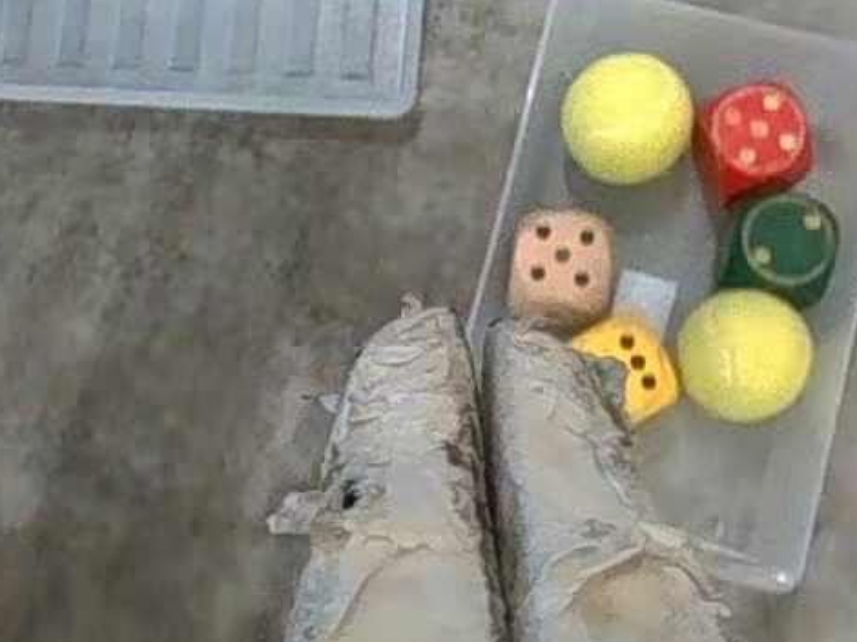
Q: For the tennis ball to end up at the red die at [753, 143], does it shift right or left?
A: right
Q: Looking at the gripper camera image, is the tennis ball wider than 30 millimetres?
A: Yes.
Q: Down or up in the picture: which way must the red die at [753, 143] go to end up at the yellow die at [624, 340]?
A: down
